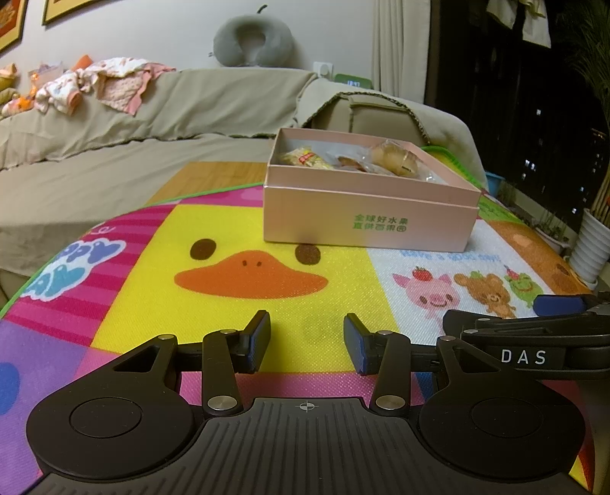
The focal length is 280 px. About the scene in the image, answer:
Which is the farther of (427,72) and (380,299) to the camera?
(427,72)

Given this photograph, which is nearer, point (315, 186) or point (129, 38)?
point (315, 186)

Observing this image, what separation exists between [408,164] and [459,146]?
257 mm

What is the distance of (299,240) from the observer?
24.3cm

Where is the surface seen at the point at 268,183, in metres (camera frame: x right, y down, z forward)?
(-0.030, -0.053, 0.215)

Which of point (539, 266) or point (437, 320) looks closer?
point (437, 320)

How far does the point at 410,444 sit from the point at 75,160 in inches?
44.41

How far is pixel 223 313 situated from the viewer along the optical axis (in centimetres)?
17.1

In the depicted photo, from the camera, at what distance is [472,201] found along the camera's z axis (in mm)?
228

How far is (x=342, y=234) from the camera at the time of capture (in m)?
0.241

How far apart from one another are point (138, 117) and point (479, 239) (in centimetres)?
113.8

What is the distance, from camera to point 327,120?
1.964 ft

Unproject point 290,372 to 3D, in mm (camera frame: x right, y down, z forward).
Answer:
(-9, 63, 140)

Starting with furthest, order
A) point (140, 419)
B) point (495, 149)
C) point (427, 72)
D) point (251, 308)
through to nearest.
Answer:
point (495, 149) > point (427, 72) > point (251, 308) > point (140, 419)

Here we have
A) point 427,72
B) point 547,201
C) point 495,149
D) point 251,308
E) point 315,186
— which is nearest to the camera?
point 251,308

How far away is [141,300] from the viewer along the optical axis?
6.65 inches

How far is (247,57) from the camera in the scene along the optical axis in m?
0.958

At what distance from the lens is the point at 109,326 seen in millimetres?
144

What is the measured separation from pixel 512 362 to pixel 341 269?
14.8 centimetres

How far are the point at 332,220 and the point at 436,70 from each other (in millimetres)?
794

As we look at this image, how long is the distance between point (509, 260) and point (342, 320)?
21.3 cm

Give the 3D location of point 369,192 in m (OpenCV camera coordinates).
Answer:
(0.049, -0.047, 0.221)

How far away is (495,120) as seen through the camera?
2169 millimetres
